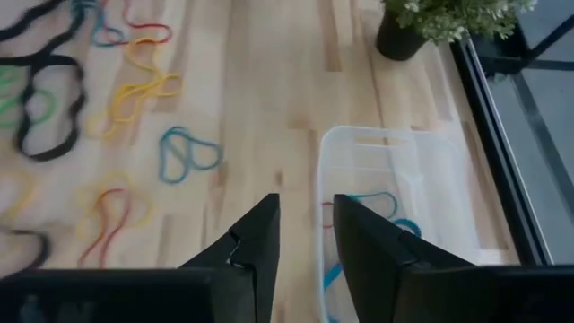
Find the gripper displacement, left-right and up-down in the camera view, that aligns it with the black strip at pixel column 526, row 238. I need it in metres. Return JSON. Positive means right and up. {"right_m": 0.264, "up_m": -0.143}
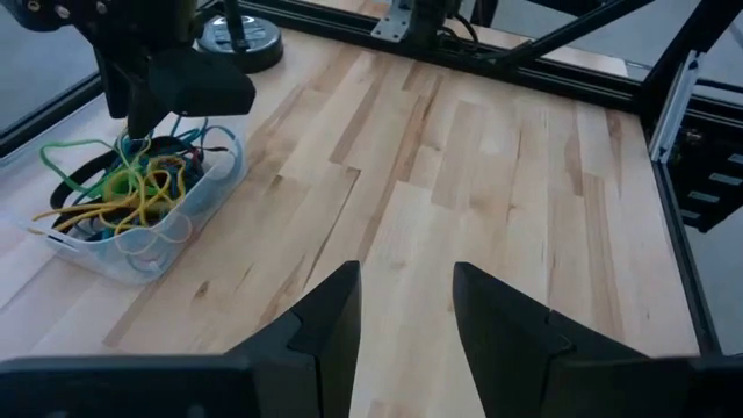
Find the gripper displacement, left-right and up-down in the camera view, that aligns it with the black strip at pixel column 708, row 341. I need it in metres. Return JSON. Use signs: + is right and up. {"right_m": 0.298, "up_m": -0.175}
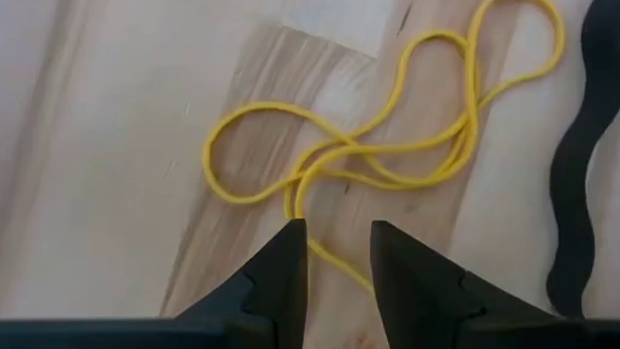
Find the gripper displacement, left-right and up-down in the camera view, that aligns it with the black strip. I need it in metres. Return JSON. Count right and up as positive. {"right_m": 0.092, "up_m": 0.053}
